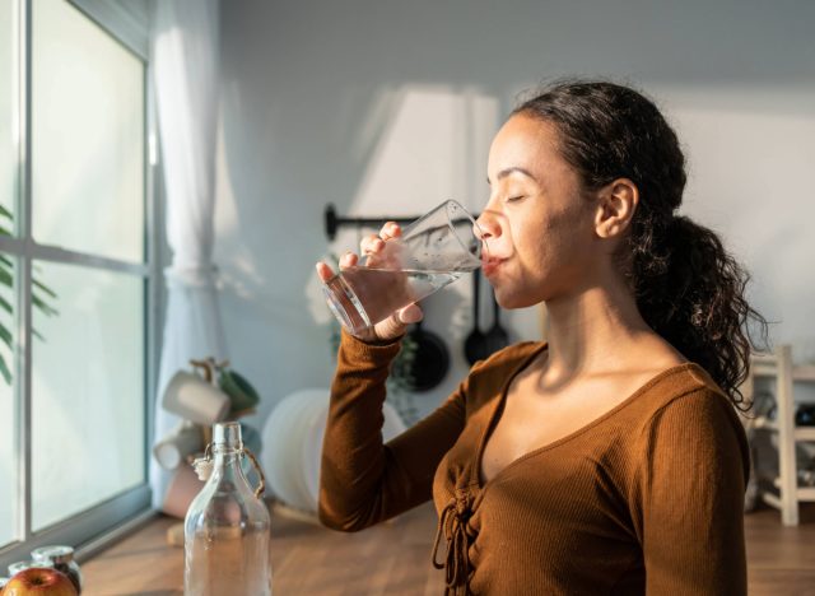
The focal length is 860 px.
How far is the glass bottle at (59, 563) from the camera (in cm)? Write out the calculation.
Edges: (31, 552), (82, 587)
True span ≈ 12.9 cm
Span in pixels = sqrt((82 - 31)^2 + (587 - 552)^2) = 62 px
Distance from the camera = focal length * true span / span in pixels = 860 * 12.9 / 62 = 178.9 cm
